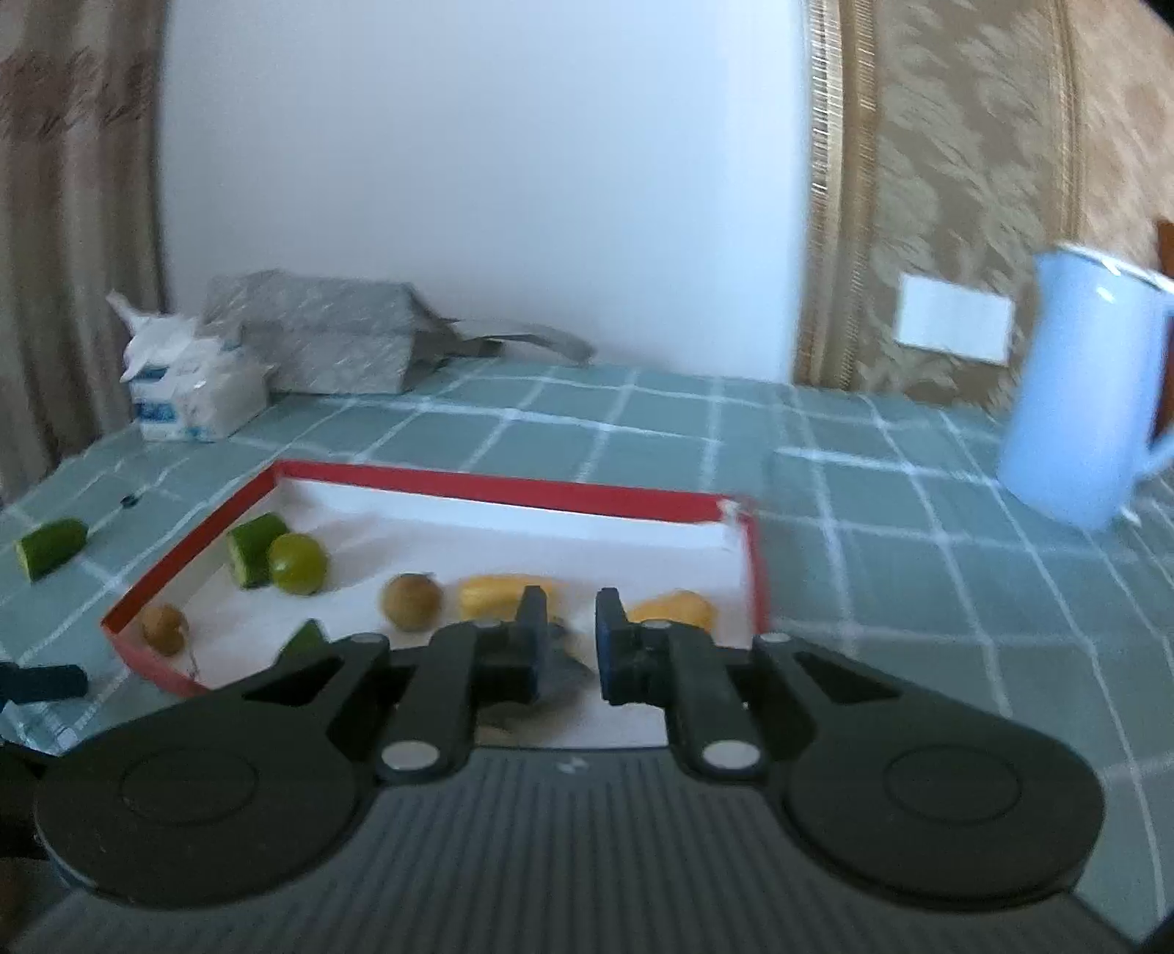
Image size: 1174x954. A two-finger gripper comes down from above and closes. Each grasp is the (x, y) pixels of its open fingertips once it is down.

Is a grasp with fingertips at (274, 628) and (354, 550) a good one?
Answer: Yes

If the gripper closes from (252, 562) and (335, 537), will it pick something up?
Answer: No

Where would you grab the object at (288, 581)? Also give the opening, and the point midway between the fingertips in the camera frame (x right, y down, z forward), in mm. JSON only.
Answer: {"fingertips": [[260, 599], [350, 568]], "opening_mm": 56, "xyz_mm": [-148, 66, 277]}

